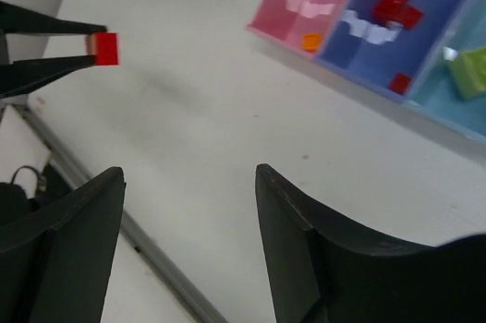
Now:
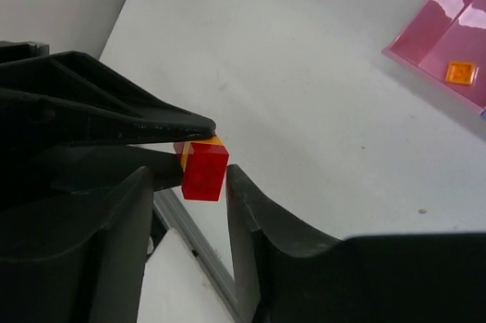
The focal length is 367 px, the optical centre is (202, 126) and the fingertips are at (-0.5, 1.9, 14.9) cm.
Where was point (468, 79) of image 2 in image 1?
[317, 45]
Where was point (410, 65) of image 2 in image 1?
[273, 37]
